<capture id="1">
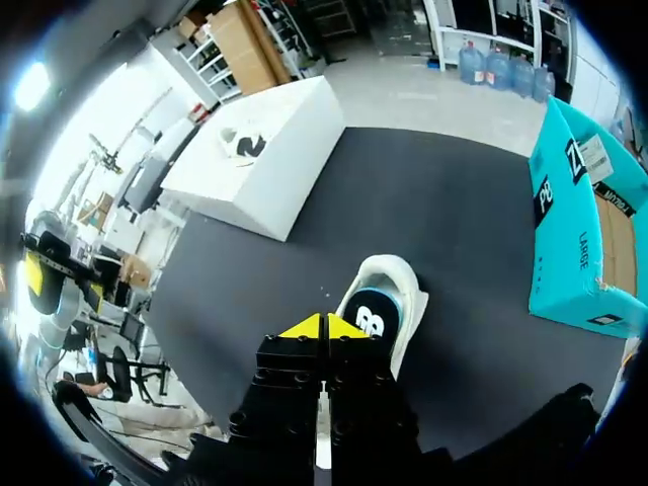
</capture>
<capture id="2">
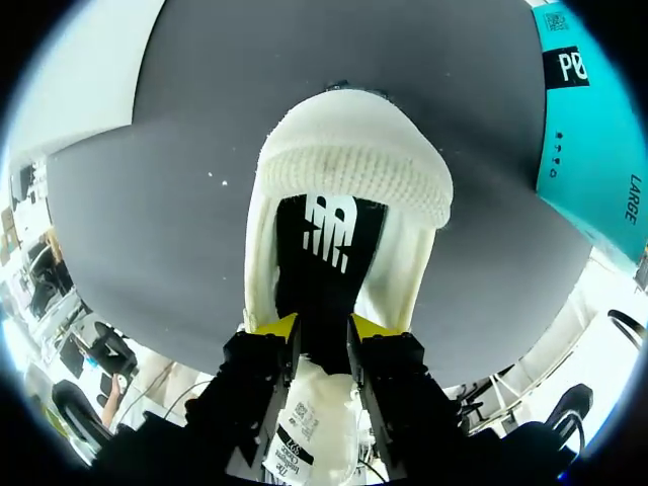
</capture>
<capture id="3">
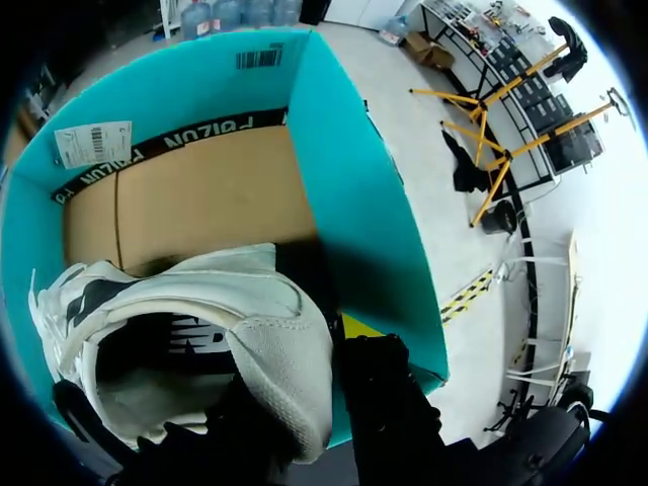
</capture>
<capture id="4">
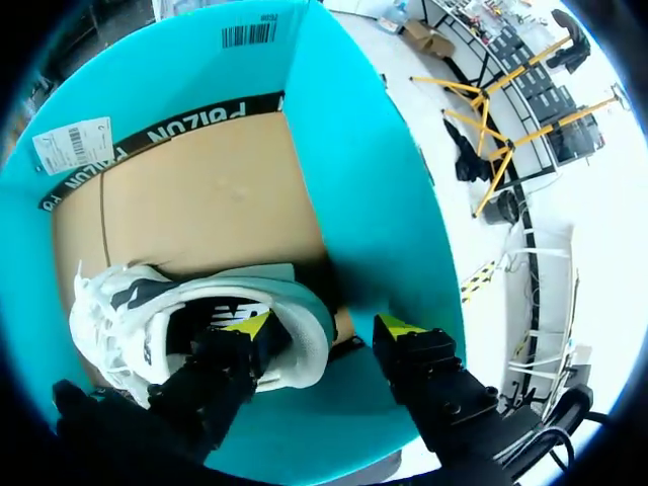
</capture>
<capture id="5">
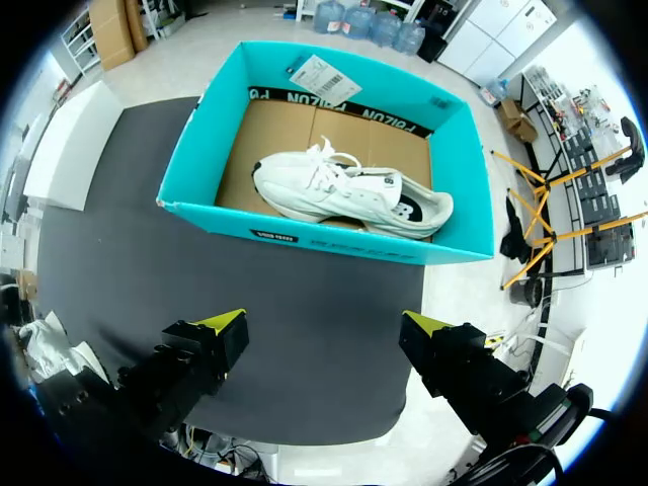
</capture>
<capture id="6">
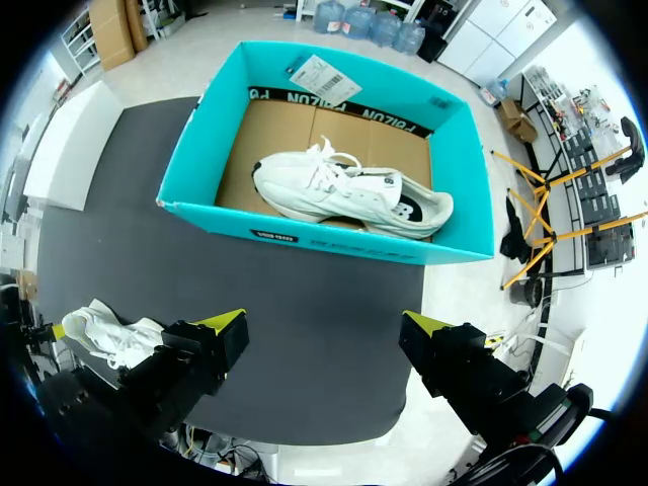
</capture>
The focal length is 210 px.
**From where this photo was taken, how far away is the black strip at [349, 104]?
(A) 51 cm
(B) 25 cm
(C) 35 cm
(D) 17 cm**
(C)

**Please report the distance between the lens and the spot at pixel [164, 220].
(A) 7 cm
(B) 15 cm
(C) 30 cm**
(C)

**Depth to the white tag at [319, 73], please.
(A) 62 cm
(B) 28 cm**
(B)

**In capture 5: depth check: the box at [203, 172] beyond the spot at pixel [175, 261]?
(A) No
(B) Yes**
(A)

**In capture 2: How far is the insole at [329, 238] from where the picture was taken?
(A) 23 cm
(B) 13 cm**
(B)

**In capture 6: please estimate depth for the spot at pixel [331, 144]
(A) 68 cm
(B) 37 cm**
(B)

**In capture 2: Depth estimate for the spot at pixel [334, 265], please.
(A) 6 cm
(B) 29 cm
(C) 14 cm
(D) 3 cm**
(C)

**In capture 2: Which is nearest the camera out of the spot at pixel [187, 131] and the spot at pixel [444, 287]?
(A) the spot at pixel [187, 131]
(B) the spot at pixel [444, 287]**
(A)

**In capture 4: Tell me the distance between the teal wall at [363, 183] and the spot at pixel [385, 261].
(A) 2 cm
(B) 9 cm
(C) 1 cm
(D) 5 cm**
(D)

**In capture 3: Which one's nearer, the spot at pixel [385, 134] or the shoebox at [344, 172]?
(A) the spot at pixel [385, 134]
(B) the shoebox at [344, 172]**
(B)

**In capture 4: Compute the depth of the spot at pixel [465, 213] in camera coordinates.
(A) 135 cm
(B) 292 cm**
(A)

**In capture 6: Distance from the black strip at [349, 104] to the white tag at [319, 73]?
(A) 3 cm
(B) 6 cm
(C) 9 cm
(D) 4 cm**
(C)

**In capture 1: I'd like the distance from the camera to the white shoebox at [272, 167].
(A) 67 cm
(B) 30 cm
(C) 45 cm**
(B)

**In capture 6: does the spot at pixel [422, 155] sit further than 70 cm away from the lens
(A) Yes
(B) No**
(B)

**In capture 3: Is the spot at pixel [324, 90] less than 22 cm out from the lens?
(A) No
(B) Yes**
(B)

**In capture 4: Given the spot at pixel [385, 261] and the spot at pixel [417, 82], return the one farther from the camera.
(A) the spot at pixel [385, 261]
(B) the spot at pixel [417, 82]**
(B)

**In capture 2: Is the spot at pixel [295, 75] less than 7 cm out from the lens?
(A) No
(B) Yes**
(A)

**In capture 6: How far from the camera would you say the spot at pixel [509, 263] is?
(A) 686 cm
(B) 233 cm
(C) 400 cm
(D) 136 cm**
(D)

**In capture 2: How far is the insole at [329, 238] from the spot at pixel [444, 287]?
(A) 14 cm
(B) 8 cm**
(A)

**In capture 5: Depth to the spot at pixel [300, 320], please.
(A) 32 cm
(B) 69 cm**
(A)

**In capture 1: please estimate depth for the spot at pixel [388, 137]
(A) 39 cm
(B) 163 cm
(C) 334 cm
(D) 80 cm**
(A)

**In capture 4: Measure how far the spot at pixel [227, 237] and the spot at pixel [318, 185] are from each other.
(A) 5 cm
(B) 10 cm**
(B)

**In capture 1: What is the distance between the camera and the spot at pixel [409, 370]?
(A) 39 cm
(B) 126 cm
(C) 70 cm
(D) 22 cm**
(D)

